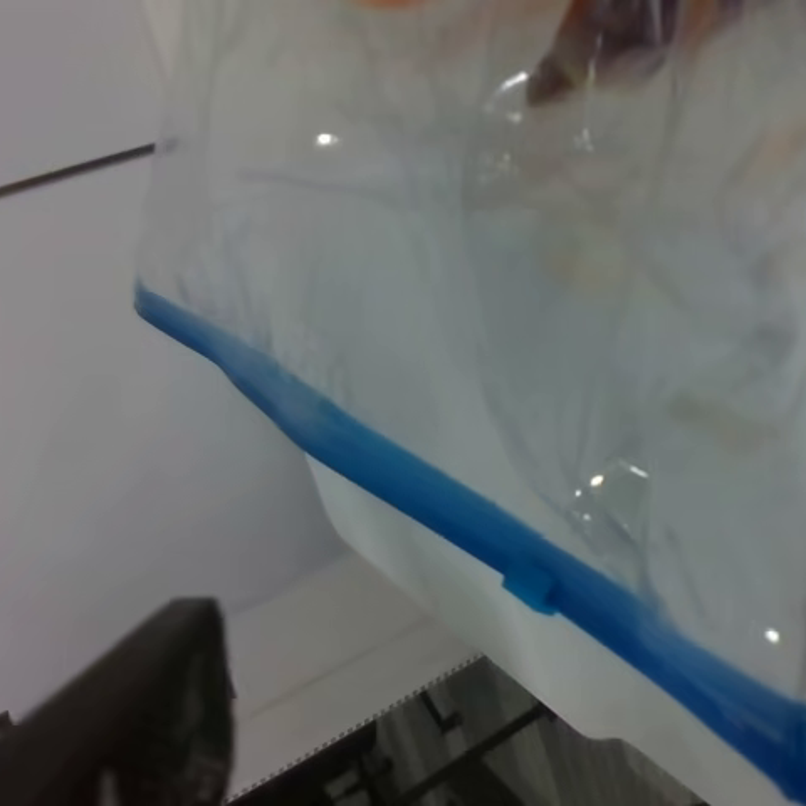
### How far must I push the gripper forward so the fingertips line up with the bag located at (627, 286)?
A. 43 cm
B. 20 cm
B. 20 cm

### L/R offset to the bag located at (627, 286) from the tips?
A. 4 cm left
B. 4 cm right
B. 4 cm right

